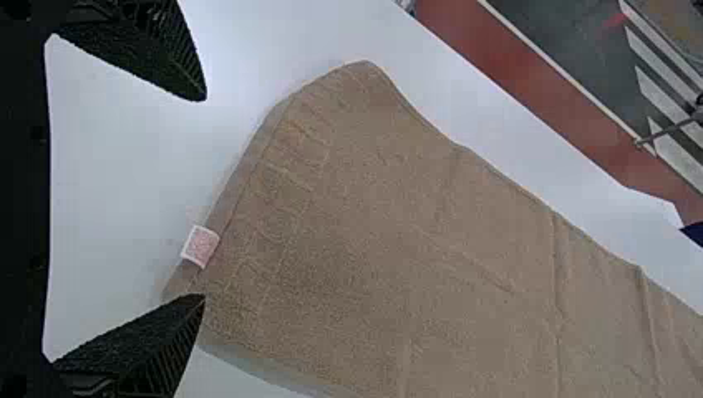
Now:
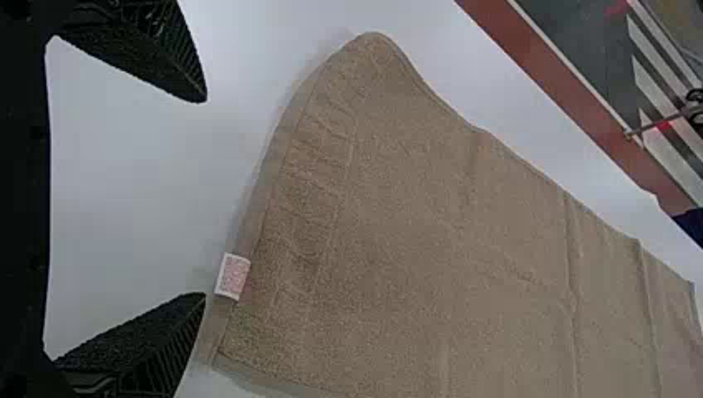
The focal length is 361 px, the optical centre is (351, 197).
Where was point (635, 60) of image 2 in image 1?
[639, 69]
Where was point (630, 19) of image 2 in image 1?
[630, 30]
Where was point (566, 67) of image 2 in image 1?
[567, 81]
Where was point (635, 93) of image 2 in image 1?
[642, 102]
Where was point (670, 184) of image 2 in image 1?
[688, 190]
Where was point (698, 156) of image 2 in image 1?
out of view
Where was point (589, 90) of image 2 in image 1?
[593, 102]
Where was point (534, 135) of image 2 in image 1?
[525, 157]
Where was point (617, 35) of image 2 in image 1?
[617, 47]
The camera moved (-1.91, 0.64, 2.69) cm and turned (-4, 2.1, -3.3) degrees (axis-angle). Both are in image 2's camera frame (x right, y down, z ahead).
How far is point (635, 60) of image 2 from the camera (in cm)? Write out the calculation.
Same point in image 1: (639, 69)
Lens distortion: small
Without the rotation = (639, 69) rotated by (4, -2.1, 3.3) degrees = (632, 61)
Shift in x = 632 - 635 = -3 px, too small to triangulate
Estimated depth ≈ 406.8 cm
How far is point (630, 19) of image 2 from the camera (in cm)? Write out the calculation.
Same point in image 1: (630, 30)
Lens distortion: small
Without the rotation = (630, 30) rotated by (4, -2.1, 3.3) degrees = (628, 20)
Shift in x = 628 - 630 = -2 px, too small to triangulate
Estimated depth ≈ 455.1 cm
